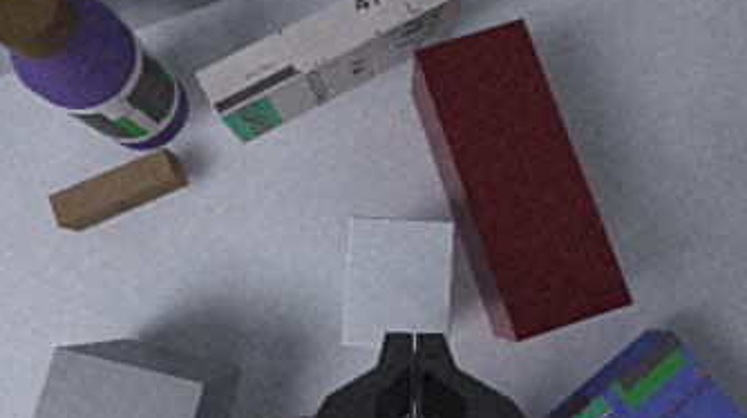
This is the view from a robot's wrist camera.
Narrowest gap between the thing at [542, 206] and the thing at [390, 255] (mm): 16 mm
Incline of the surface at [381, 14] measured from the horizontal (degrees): 0 deg
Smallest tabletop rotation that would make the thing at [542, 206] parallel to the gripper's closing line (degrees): 71 deg
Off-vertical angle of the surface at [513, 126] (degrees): 90 deg
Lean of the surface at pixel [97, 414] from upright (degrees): 90 deg
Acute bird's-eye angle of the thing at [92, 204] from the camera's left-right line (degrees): 24 deg
